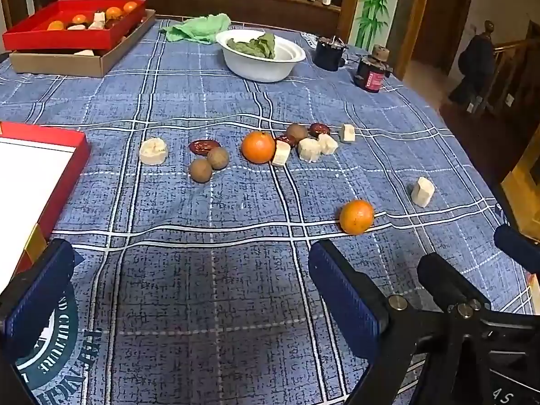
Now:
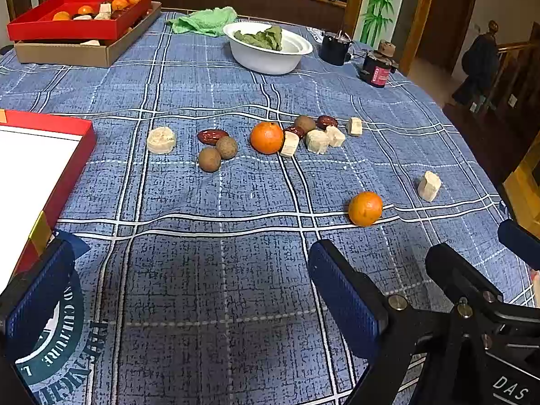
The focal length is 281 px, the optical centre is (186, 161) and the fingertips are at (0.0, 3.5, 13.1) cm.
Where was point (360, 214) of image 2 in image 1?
[351, 222]
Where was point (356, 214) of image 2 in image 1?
[347, 223]
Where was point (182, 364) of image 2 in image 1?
[174, 372]
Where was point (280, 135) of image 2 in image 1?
[272, 144]
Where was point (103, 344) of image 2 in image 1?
[97, 352]
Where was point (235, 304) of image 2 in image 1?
[225, 313]
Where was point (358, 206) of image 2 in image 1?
[349, 214]
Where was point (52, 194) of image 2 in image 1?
[46, 205]
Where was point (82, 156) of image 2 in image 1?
[76, 168]
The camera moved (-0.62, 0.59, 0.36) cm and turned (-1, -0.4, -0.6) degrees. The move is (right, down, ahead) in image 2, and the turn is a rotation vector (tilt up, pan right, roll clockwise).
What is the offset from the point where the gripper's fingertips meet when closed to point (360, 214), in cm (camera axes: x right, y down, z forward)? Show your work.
Match in image 1: (351, 222)
Lens distortion: too large to triangulate
Depth by eye ≈ 20.7 cm
Right of the camera ≈ 15.2 cm
Down from the camera ≈ 4.6 cm
From the fingertips = (right, down, depth) - fingertips = (15.2, 4.6, 20.7) - (0.0, 3.5, 13.1) = (15.2, 1.1, 7.6) cm
Between the fingers? no
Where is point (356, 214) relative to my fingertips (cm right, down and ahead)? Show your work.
Match in image 1: (347, 223)
Lens distortion: too large to triangulate
Depth by eye ≈ 20.9 cm
Right of the camera ≈ 14.9 cm
Down from the camera ≈ 4.6 cm
From the fingertips = (right, down, depth) - fingertips = (14.9, 4.6, 20.9) - (0.0, 3.5, 13.1) = (14.9, 1.1, 7.8) cm
Between the fingers? no
